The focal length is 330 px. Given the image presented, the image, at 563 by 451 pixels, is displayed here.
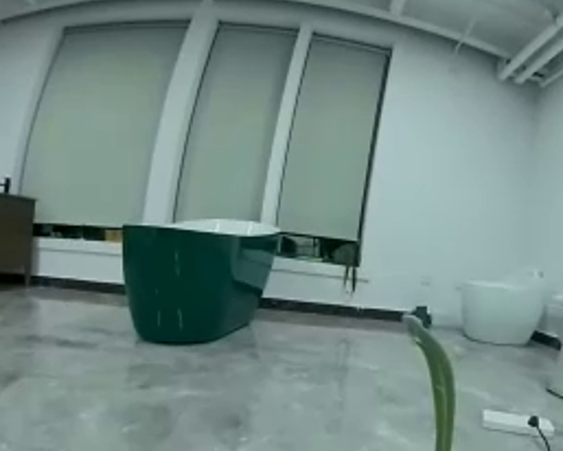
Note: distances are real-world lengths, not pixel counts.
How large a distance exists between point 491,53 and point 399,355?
9.761 feet

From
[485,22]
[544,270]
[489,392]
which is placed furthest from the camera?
[485,22]

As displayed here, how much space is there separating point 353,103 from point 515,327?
2.367m

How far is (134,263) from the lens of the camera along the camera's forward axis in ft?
4.978

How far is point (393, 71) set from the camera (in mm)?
2924

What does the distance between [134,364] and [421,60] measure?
3.201 metres

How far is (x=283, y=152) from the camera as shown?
9.798 ft

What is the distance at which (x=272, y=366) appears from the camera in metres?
1.296

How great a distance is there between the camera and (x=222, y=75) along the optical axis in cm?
322.4

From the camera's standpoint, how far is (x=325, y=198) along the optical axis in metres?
2.969

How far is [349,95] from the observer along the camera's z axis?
304.5cm

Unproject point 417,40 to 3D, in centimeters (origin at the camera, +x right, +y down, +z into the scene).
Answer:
(112.8, -182.9, 294.7)

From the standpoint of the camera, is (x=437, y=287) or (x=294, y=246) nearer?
(x=437, y=287)

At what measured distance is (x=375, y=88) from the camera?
3.027m

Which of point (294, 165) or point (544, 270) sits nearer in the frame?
point (544, 270)

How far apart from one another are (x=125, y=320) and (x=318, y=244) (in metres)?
1.618

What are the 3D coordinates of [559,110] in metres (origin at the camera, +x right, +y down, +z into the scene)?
(2.289, -1.204, 2.283)

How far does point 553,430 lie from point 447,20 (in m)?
3.402

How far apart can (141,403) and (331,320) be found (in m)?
1.704

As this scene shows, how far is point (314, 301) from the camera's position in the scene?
8.972 ft

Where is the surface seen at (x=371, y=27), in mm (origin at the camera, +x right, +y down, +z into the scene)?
(696, -1901, 3016)

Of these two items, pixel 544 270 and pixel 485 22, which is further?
pixel 485 22

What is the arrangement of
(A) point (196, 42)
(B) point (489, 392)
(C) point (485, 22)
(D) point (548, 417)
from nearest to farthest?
(D) point (548, 417) → (B) point (489, 392) → (C) point (485, 22) → (A) point (196, 42)
